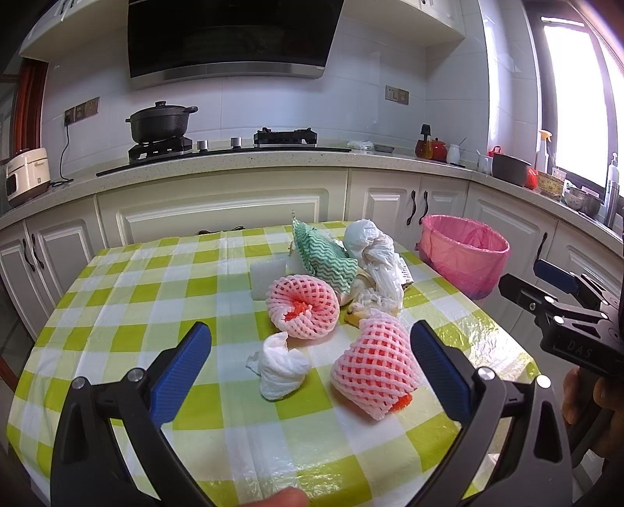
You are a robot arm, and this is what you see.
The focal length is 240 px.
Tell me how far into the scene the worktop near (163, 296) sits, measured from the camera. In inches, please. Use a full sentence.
The z-distance from the camera to the worktop near (163, 296) is 14.0 in.
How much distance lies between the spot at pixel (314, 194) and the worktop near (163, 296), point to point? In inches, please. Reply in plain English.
Straight-line distance, the spot at pixel (314, 194) to the worktop near (163, 296): 19.1 in.
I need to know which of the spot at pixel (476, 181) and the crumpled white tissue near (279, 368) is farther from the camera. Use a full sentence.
Between the spot at pixel (476, 181) and the crumpled white tissue near (279, 368), the greater distance from the camera belongs to the spot at pixel (476, 181).
